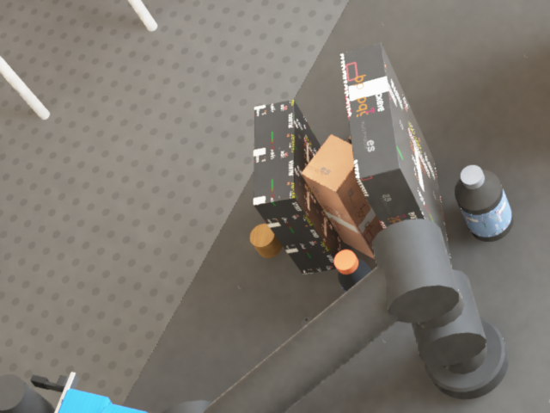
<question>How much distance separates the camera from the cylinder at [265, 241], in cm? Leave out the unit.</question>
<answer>190</answer>
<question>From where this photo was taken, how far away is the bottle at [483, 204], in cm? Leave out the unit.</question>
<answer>173</answer>
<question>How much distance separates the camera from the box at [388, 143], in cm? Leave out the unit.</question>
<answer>158</answer>
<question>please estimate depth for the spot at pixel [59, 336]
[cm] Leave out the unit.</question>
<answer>311</answer>
